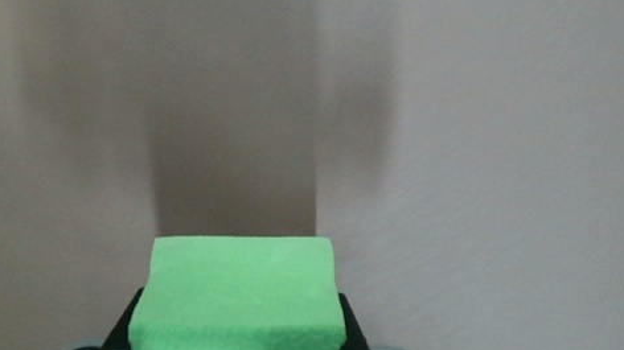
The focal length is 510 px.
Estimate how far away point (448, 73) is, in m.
0.191
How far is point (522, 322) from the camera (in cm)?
20.6
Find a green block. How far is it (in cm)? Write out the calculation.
Pixel: (237, 325)
Endpoints: (131, 344), (341, 344)
Apparent size = 341 - 131 = 210 px
Real size ≈ 5.1 cm
Distance from the camera = focal length * real size / apparent size = 510 * 5.1 / 210 = 12.4 cm
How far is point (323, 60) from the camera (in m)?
0.194
